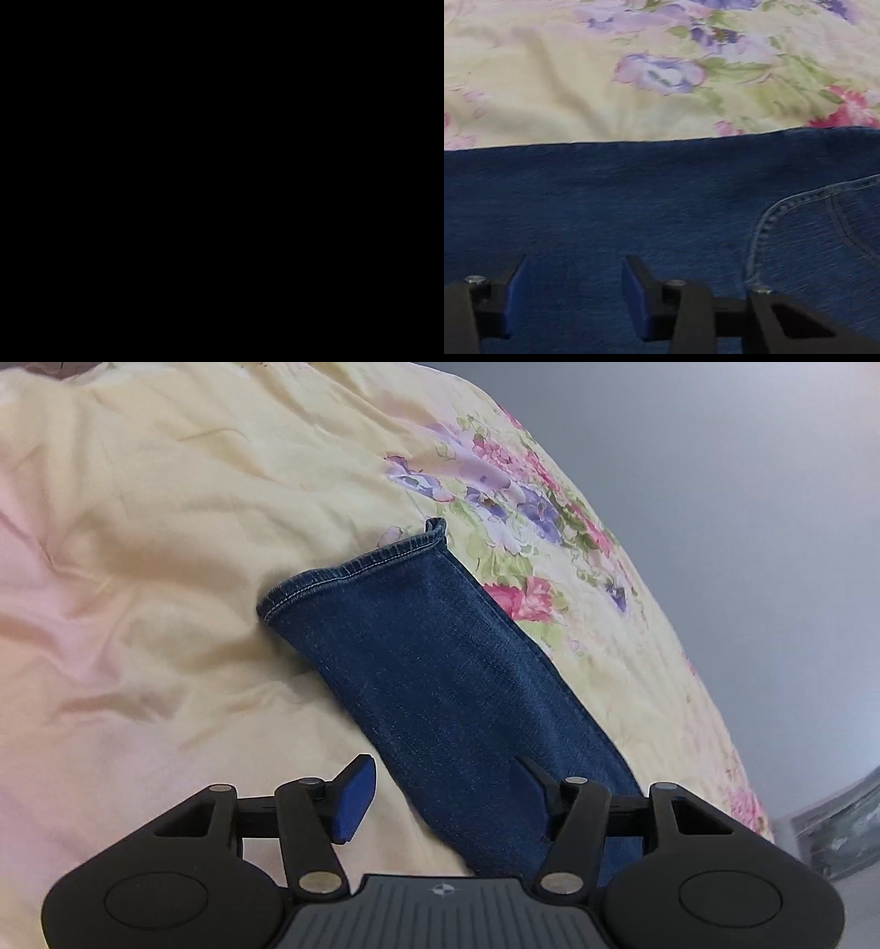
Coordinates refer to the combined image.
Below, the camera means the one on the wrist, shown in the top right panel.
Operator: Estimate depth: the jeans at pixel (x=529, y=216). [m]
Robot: About 0.23 metres from the camera.
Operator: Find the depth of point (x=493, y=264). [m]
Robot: 0.20 metres, roughly.
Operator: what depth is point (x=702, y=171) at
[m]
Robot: I'd say 0.26 metres.
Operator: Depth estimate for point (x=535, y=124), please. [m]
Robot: Maybe 0.29 metres.
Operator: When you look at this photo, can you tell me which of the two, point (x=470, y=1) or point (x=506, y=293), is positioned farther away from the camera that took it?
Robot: Point (x=470, y=1) is the farther one.
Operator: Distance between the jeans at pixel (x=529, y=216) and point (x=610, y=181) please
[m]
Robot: Around 0.06 metres.
